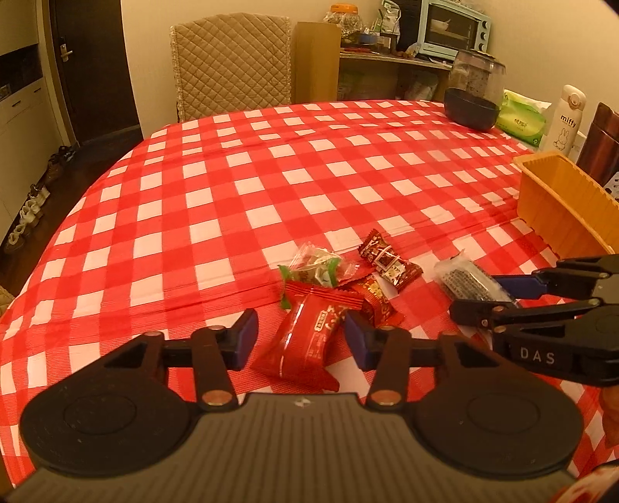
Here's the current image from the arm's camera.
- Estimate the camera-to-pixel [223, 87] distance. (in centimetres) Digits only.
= 88.9
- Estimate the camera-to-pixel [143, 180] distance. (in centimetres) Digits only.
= 30.6
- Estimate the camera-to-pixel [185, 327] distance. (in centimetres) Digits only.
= 17.7
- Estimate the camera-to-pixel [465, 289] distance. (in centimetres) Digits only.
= 18.5
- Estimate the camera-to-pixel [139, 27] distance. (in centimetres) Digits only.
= 76.9
